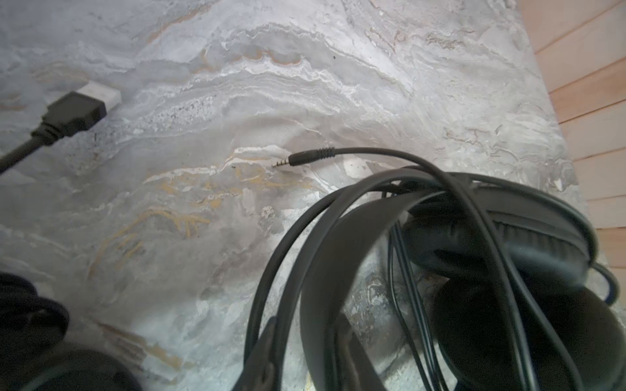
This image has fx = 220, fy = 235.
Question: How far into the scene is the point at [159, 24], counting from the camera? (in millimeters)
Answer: ~150 mm

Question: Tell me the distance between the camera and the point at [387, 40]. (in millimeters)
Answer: ~235 mm

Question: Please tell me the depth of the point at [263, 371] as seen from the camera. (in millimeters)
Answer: ~68 mm

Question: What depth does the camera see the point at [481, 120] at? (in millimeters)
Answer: ~278 mm

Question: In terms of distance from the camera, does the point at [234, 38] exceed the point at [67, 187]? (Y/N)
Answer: Y

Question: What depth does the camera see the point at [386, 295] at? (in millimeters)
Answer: ~185 mm

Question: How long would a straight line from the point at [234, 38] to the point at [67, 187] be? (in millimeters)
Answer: ~142 mm

